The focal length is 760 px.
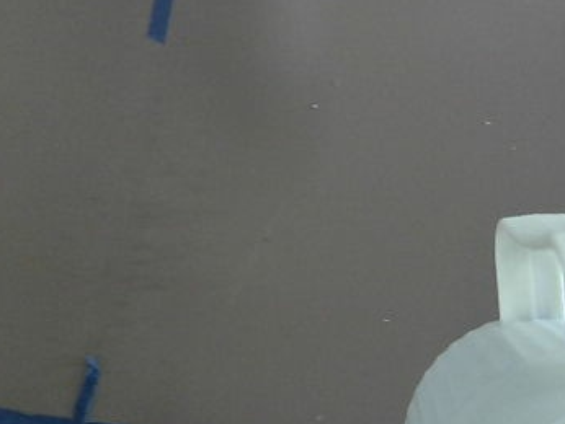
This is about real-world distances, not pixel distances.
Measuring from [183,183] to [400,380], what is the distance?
0.511 ft

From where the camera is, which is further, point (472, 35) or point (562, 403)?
point (472, 35)

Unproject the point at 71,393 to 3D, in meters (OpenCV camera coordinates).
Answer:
(-0.106, 0.091, 0.408)

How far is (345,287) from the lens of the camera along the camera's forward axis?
1.342 feet

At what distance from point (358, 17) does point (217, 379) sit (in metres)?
0.21

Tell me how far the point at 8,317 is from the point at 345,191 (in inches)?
7.20

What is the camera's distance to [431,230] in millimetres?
410

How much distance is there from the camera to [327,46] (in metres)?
0.41

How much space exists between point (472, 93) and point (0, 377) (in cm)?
28.8

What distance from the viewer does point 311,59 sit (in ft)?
1.36

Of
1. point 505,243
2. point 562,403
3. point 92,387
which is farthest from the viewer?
point 92,387

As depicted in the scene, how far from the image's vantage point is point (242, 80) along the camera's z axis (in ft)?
1.36

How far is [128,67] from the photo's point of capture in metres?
0.41

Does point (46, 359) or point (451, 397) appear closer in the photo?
point (451, 397)

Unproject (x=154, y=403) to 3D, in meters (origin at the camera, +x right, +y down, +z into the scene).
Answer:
(-0.064, 0.097, 0.407)

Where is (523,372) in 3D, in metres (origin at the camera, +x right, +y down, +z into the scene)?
(0.054, 0.037, 0.170)

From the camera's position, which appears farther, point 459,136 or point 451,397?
point 459,136

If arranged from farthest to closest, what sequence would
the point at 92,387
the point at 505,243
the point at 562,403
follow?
the point at 92,387 > the point at 505,243 > the point at 562,403

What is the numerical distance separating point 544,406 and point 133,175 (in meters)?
0.30

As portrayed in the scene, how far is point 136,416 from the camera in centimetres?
40.7

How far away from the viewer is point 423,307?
1.339ft

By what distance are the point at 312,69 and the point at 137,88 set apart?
0.09 m

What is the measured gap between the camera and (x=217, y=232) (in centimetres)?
41.1
